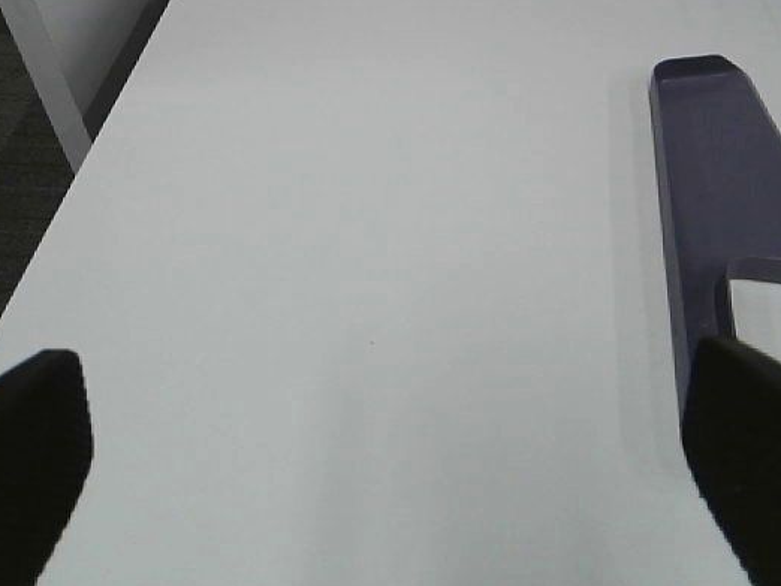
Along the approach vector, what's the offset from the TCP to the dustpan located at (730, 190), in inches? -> Still 13.8 in.
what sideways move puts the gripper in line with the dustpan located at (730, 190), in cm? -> Probably 23.1 cm right.
